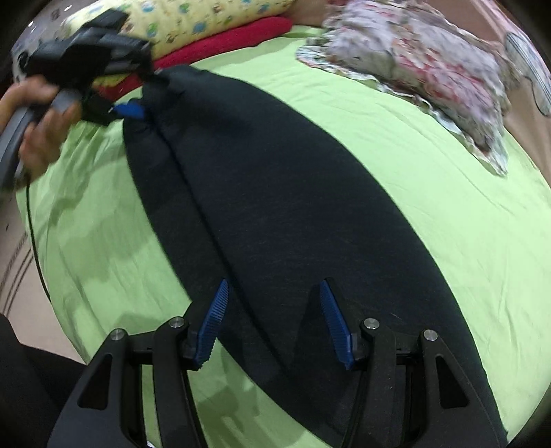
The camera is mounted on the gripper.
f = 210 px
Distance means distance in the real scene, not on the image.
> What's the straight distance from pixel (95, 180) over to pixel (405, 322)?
34.5 cm
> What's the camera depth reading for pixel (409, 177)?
19.9 cm
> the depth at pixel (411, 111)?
25.3 cm
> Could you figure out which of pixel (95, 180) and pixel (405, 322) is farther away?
pixel (95, 180)
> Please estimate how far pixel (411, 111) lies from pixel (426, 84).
7.1 cm
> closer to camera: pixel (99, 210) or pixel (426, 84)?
pixel (99, 210)
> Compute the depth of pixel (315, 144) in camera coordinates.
17.3 cm
